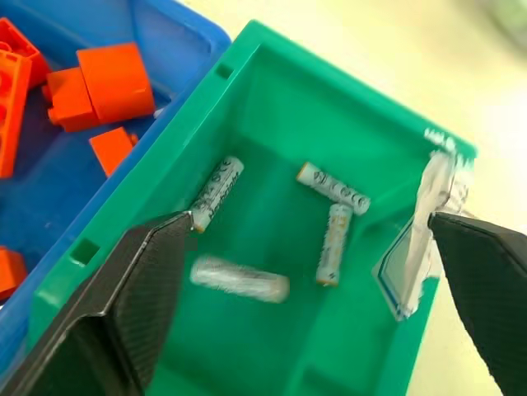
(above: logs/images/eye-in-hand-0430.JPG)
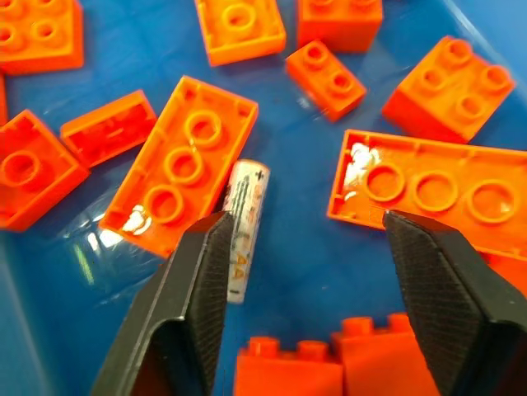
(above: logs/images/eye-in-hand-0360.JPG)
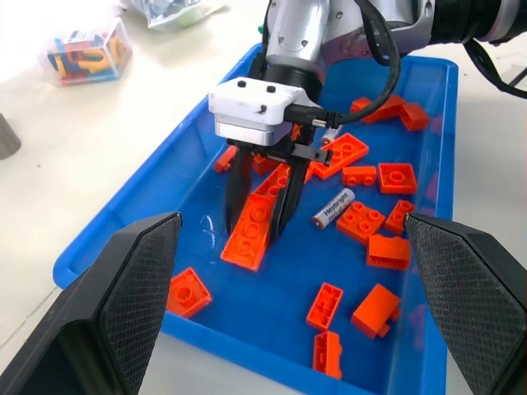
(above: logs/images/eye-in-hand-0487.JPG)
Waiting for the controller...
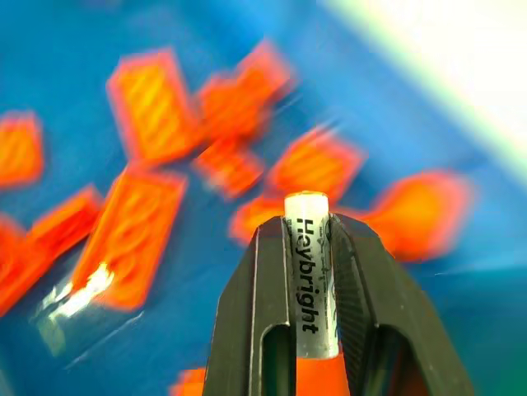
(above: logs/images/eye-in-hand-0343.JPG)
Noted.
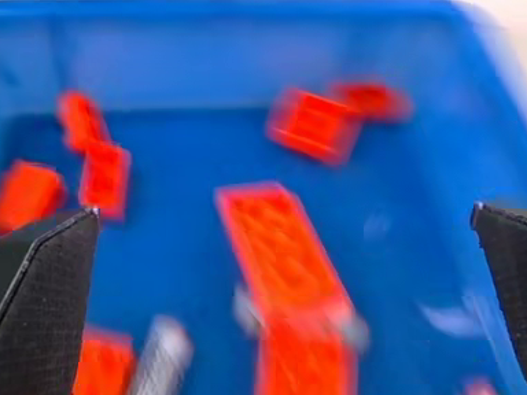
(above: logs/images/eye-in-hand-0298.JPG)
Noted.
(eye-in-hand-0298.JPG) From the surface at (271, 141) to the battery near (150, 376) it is 12.7 cm.
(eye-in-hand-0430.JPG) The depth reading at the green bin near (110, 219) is 10.8 cm.
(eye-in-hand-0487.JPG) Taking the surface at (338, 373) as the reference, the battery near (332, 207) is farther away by 8.0 cm.
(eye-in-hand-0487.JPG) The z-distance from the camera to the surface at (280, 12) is 23.0 cm.
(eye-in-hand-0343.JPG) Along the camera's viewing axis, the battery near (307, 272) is 9.1 cm out.
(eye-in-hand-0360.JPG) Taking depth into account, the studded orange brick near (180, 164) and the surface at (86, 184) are 4.0 cm apart.
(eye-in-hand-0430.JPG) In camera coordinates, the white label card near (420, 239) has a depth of 12.2 cm.
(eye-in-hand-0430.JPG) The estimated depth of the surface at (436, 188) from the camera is 13.4 cm.
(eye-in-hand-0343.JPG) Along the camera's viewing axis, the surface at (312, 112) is 19.7 cm out.
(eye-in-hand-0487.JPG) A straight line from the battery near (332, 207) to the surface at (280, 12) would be 15.4 cm long.
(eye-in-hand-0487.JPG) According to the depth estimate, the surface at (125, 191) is 24.3 cm from the camera.
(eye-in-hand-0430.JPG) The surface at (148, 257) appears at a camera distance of 6.7 cm.
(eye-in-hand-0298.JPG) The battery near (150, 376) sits 18.8 cm from the camera.
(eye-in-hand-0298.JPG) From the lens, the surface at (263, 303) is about 20.8 cm away.
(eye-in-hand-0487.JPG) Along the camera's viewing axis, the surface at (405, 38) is 22.9 cm out.
